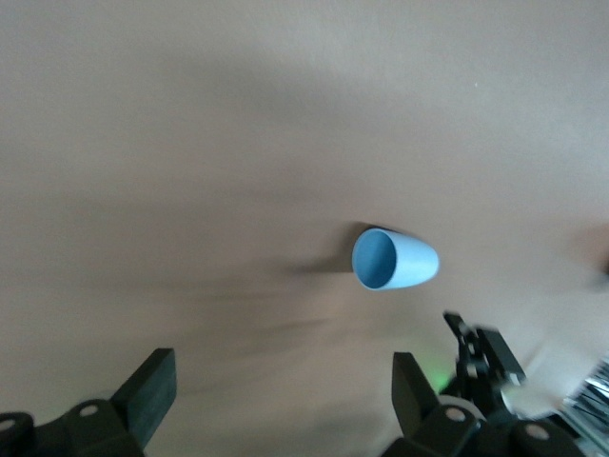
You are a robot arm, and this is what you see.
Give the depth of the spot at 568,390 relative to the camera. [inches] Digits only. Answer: 52.5
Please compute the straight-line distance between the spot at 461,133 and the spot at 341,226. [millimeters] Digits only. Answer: 204
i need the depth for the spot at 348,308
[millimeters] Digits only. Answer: 562
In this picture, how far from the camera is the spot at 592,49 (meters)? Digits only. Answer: 0.515
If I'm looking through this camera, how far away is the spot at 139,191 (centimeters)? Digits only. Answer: 34.6
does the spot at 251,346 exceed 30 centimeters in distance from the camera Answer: Yes.
